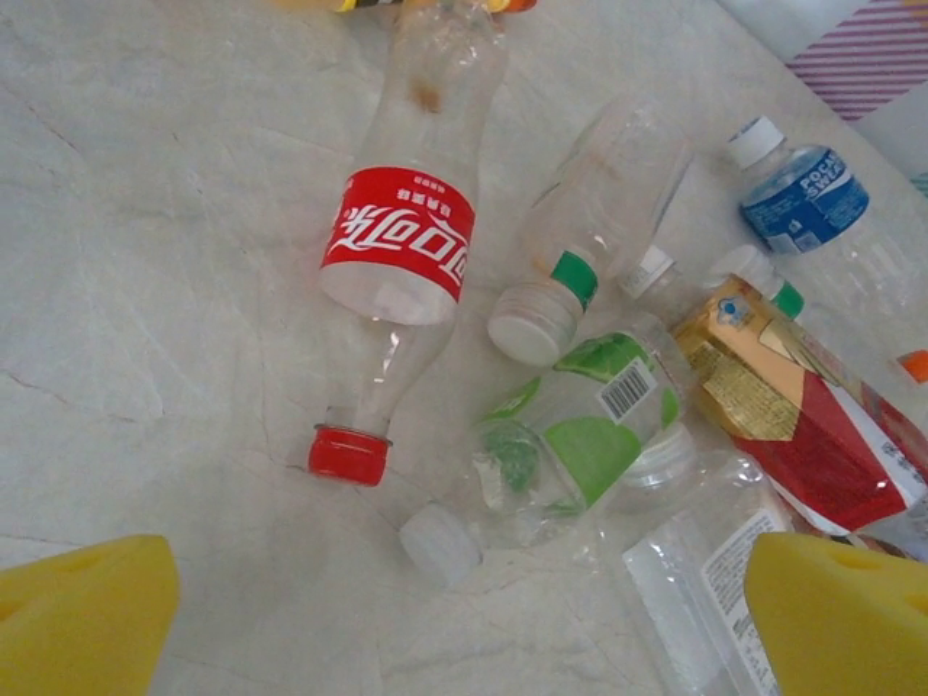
Scanning the gripper right-to-left across the camera view, does it line up with the blue-labelled bottle at (x=804, y=196) after or before crossing where it is now? -> before
If the blue-labelled bottle at (x=804, y=196) and the squashed green-labelled bottle at (x=580, y=435) were slid sideways until both sat on one line of sight from the camera, which would block the view of the other, the squashed green-labelled bottle at (x=580, y=435) or the blue-labelled bottle at (x=804, y=196)? -> the squashed green-labelled bottle
Would pulling the squashed green-labelled bottle at (x=580, y=435) toward the blue-labelled bottle at (x=804, y=196) mean dragging it to the left in the image? -> no
Turn this photo upside down. Is the squashed green-labelled bottle at (x=580, y=435) then to the right or left of the gripper? -> left
